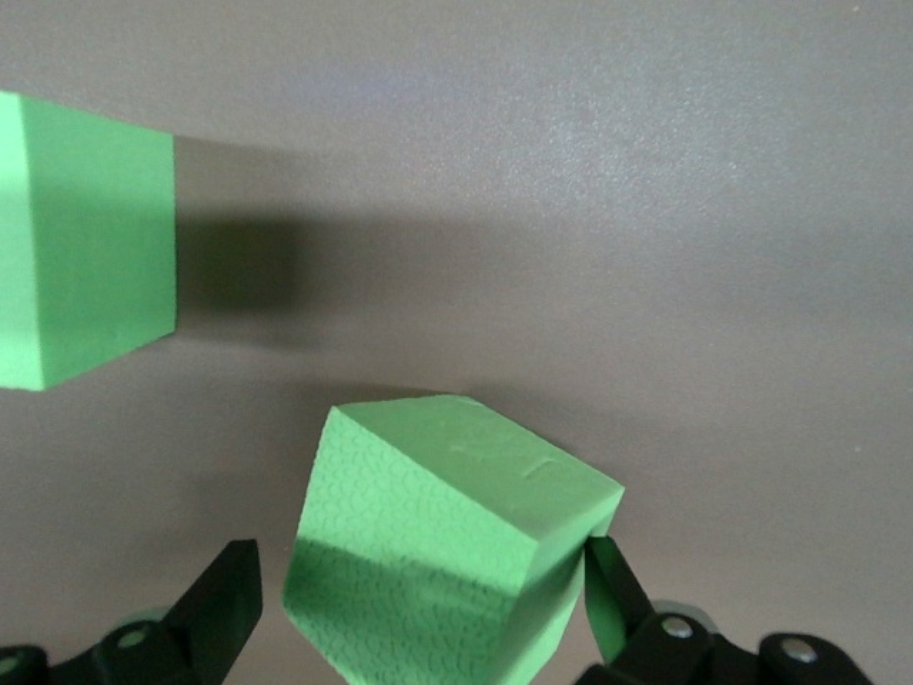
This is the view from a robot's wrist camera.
How far above or below the gripper's pointing line does the green block near (87, 179) sit in the in-hand camera?
Answer: 10.2 centimetres up.
Please report the left/right offset of the green block near (87, 179) from the gripper.
Answer: 7.6 centimetres left.
What depth would a depth sensor at the camera report for the green block near (87, 179)?
Answer: Around 12.8 centimetres.
